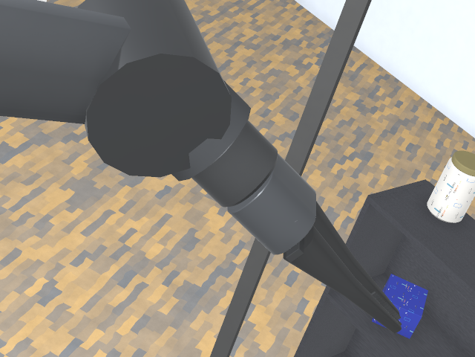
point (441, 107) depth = 3789 mm
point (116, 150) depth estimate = 594 mm
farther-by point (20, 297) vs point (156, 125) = 1631 mm
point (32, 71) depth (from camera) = 530 mm
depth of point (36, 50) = 529 mm
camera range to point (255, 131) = 643 mm
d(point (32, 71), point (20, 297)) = 1782 mm
